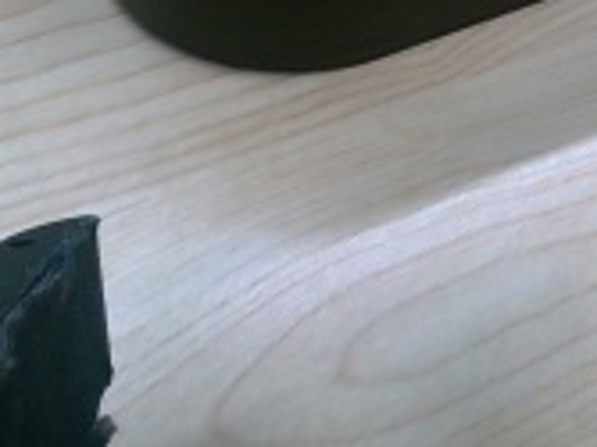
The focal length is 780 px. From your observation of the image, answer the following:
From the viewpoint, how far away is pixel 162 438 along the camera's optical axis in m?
0.116

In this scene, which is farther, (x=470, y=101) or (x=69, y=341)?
(x=470, y=101)

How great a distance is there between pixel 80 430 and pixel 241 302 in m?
0.050

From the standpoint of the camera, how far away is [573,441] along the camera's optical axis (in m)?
0.115

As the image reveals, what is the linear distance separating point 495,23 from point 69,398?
0.121 meters

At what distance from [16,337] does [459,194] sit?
3.56 inches

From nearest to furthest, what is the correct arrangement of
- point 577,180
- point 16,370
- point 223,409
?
point 16,370
point 223,409
point 577,180

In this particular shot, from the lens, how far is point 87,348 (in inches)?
3.34

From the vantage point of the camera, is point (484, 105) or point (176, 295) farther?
point (484, 105)

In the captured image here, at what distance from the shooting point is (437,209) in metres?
0.139

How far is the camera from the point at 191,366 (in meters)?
0.123

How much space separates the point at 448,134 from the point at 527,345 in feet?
0.145

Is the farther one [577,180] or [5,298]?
[577,180]

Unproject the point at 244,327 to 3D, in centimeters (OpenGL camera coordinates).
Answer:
(-0.9, -1.7, -12.7)

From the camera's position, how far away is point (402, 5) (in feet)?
0.486

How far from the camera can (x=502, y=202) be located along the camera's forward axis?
5.49 inches

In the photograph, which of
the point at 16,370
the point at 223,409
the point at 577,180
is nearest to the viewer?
the point at 16,370

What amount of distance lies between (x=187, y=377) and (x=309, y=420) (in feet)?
0.067

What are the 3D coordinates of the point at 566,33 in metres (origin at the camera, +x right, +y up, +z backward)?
(0.055, 0.039, -0.162)

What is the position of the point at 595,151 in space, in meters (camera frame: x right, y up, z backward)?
(0.056, 0.013, -0.145)

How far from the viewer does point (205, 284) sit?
131 millimetres

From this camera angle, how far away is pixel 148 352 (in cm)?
12.4
